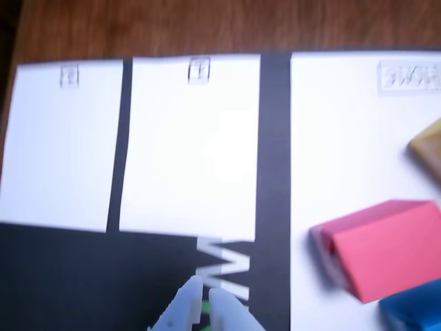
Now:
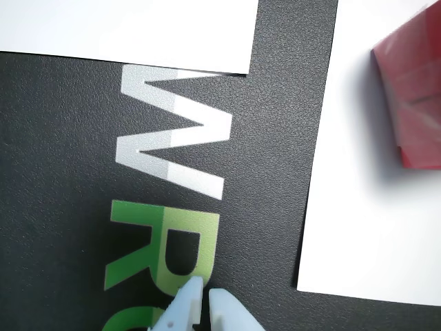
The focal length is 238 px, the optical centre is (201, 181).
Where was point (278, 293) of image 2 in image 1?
out of view
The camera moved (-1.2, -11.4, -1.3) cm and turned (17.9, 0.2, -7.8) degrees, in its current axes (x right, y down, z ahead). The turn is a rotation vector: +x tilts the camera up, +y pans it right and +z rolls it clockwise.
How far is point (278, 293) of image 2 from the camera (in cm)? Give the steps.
In image 1: out of view, so can't triangulate
Depth by eye ≈ 12.0 cm
